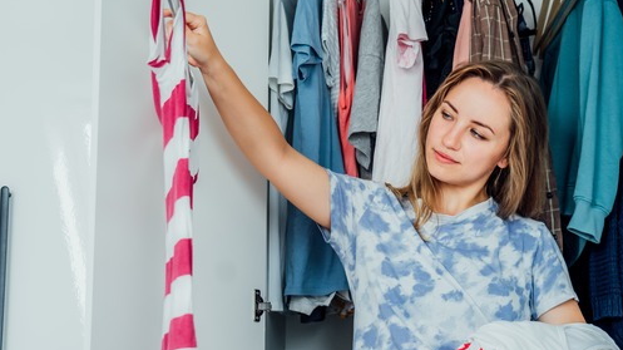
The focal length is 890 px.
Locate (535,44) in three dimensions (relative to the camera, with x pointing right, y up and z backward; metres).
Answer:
(0.62, 0.36, -2.45)

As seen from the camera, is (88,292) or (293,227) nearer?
(88,292)

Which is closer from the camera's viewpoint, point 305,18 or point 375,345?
point 375,345

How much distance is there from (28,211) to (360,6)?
105 cm

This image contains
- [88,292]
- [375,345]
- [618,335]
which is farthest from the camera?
[618,335]

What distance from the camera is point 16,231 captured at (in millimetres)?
1729

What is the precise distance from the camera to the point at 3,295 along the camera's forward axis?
170 centimetres

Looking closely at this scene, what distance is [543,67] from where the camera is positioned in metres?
2.45

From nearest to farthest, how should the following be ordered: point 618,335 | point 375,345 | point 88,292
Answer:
point 88,292 → point 375,345 → point 618,335

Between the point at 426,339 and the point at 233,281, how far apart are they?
454 millimetres

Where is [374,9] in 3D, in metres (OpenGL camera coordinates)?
(0.16, 0.42, -2.26)

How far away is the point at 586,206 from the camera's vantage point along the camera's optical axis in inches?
77.9

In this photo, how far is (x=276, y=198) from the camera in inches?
84.9

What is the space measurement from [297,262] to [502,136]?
631 millimetres

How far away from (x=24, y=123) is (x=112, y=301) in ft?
2.03

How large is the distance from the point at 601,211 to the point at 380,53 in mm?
671

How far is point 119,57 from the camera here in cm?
138

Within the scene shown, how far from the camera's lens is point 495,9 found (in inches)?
84.6

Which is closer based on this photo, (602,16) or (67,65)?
(67,65)

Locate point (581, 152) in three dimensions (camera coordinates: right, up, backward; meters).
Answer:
(0.62, 0.05, -2.03)

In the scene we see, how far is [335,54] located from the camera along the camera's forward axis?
222 cm

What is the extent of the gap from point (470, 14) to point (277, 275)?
2.61 ft

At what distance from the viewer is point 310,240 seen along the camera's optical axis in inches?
85.4
